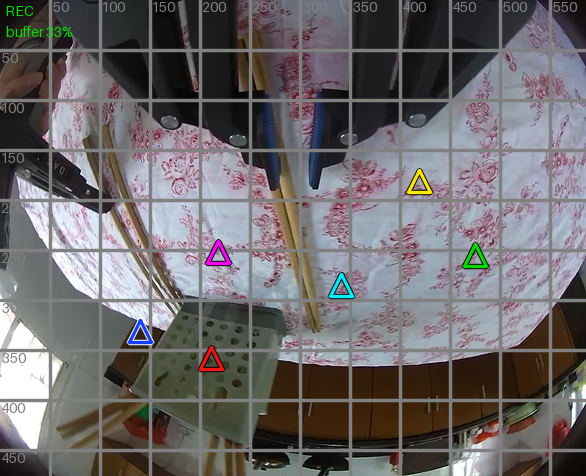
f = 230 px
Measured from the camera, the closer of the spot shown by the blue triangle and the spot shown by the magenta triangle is the spot shown by the magenta triangle.
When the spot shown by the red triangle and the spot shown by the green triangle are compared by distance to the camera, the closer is the spot shown by the green triangle.
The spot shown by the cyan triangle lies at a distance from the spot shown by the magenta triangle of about 11.0 centimetres.
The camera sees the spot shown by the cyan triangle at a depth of 18.6 centimetres.
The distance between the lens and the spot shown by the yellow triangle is 12.0 centimetres.
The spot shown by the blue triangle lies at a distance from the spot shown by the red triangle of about 185.6 centimetres.
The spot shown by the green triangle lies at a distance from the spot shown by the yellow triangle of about 9.0 centimetres.
